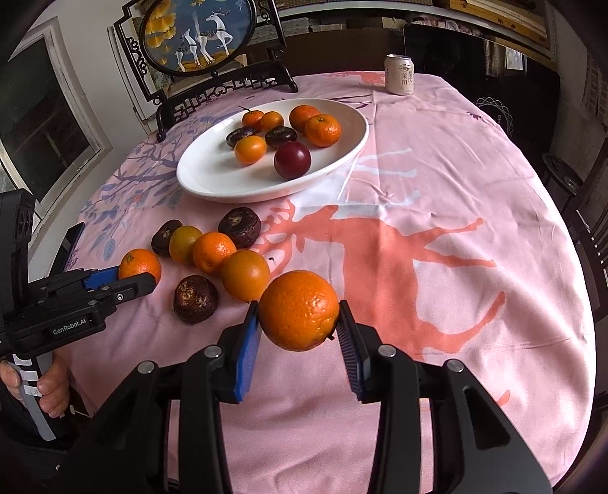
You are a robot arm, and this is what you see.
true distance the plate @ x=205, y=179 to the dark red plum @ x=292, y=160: 12.6 cm
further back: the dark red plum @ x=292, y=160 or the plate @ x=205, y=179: the plate
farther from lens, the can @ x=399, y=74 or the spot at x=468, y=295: the can @ x=399, y=74
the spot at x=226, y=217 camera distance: 20.8 cm
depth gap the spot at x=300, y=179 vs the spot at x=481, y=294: 6.4 cm
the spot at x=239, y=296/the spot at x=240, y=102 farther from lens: the spot at x=240, y=102
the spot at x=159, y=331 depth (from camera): 16.7 cm
